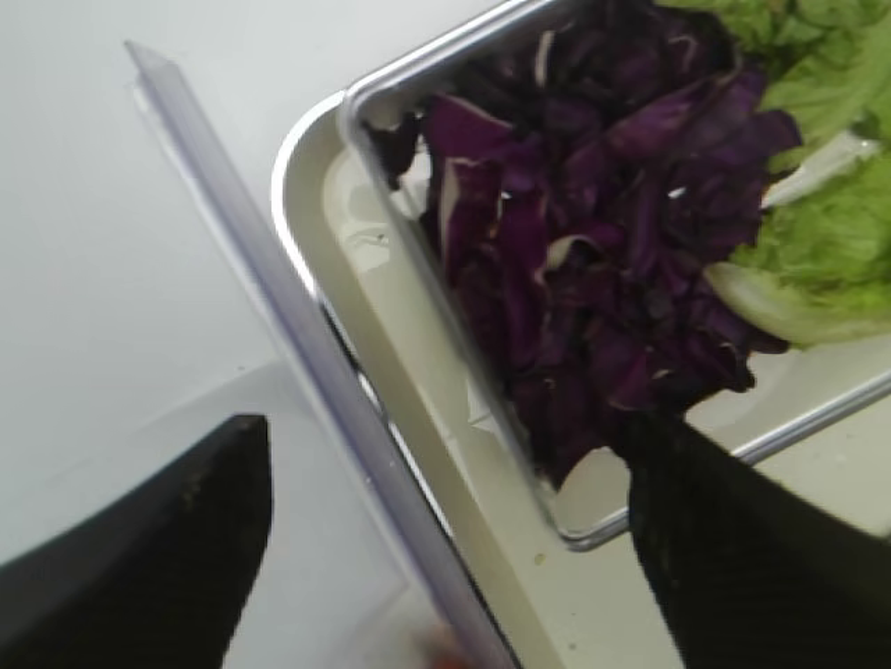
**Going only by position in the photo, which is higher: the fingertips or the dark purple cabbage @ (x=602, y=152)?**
The dark purple cabbage @ (x=602, y=152)

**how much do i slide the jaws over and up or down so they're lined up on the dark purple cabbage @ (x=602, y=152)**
Right 1.8 inches, up 1.5 inches

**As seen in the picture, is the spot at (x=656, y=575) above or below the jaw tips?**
Below

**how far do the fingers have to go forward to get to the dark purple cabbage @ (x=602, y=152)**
3.8 inches

